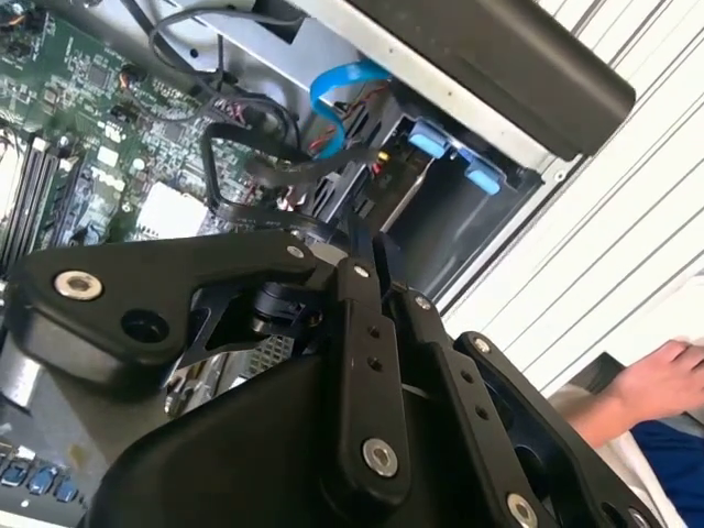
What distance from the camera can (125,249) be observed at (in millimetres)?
82

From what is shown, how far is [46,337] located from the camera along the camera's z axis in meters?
0.063

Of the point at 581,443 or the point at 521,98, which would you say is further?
the point at 521,98

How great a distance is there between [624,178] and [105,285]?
401 millimetres

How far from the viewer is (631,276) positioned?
41.0 centimetres

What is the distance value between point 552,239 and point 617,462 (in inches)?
17.38

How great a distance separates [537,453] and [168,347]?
81 mm

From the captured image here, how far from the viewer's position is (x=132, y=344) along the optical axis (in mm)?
66

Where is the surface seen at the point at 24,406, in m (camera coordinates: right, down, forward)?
(-0.052, 0.023, 0.068)

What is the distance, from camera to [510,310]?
0.432 meters

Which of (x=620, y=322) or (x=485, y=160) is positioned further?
(x=620, y=322)

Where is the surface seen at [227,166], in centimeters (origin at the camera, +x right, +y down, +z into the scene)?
(-9.6, -7.5, 34.1)

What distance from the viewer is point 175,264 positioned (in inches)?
3.36

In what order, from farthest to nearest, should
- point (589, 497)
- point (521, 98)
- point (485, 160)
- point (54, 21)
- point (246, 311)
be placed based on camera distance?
point (54, 21), point (485, 160), point (521, 98), point (246, 311), point (589, 497)

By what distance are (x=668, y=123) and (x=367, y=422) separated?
385mm

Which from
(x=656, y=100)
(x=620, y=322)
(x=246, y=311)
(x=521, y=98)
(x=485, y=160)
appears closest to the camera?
(x=246, y=311)

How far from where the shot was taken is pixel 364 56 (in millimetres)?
171

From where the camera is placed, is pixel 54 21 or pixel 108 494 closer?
pixel 108 494

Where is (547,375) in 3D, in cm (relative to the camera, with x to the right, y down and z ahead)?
(21.7, 12.5, 47.8)

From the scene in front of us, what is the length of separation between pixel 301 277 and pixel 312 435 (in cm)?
5.0

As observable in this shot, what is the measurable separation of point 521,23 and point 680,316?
578 mm

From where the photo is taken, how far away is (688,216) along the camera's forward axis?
1.231ft

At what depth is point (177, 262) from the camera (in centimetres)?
8.6
